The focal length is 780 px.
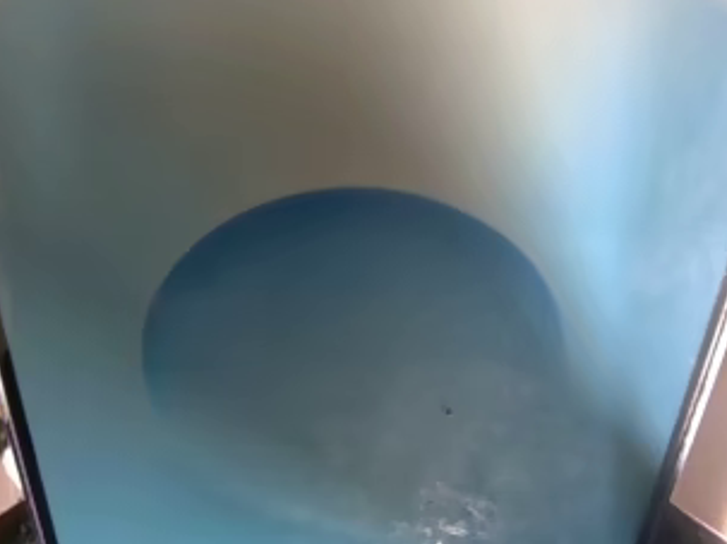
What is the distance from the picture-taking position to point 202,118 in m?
0.064

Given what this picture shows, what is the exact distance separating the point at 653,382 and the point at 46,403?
2.35 inches

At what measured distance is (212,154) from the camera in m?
0.065

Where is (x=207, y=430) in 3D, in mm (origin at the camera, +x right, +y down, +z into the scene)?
(-16, 16, 78)

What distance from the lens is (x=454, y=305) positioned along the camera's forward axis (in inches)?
2.83

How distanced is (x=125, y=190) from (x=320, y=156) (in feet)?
0.056

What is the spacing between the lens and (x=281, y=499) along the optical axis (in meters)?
0.081

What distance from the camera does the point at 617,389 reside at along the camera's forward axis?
7.6 cm

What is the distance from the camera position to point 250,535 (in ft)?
0.275

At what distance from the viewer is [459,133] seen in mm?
65

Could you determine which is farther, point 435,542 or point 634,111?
point 435,542

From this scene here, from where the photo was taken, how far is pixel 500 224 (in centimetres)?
6.8

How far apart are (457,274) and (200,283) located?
0.023 metres

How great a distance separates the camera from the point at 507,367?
7.5 cm

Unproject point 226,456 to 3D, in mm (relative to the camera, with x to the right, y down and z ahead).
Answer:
(-14, 19, 79)

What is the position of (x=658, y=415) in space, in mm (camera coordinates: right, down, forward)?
(29, 14, 77)

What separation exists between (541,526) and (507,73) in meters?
0.049
